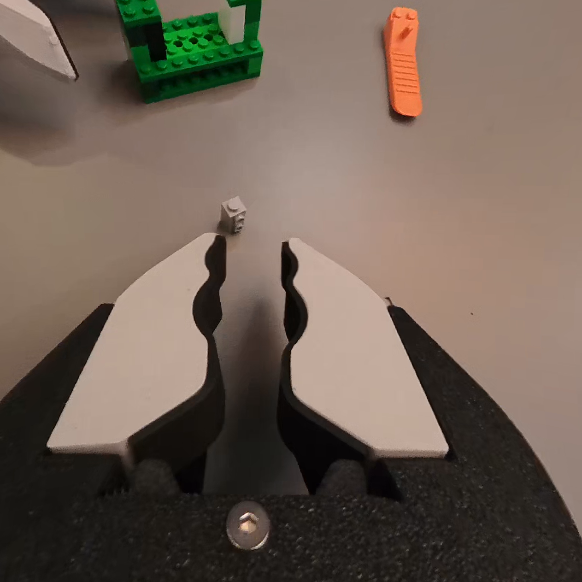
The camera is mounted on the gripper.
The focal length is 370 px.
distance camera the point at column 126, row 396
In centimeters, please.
Approx. 6.9 centimeters
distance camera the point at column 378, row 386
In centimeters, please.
Approx. 7.7 centimeters
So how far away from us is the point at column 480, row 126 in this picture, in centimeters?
Approx. 21.6 centimeters
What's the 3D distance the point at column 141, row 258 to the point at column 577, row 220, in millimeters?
Approx. 222 millimeters
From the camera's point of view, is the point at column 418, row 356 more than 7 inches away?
No
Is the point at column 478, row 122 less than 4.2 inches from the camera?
No
